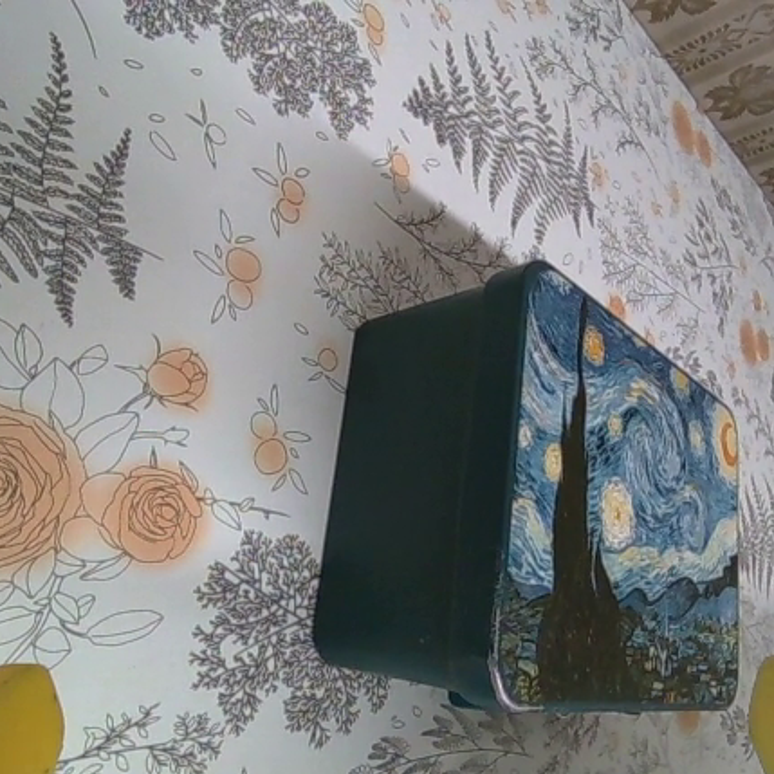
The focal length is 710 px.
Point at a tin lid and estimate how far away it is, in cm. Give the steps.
Pixel: (614, 612)
Opposite edges: (613, 314), (613, 708)
Apparent size = 708 - 314 = 394 px
Real size ≈ 12.7 cm
Distance = focal length * real size / apparent size = 710 * 12.7 / 394 = 22.9 cm
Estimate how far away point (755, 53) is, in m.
0.548
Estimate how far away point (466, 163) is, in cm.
31.7
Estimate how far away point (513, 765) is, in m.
0.296
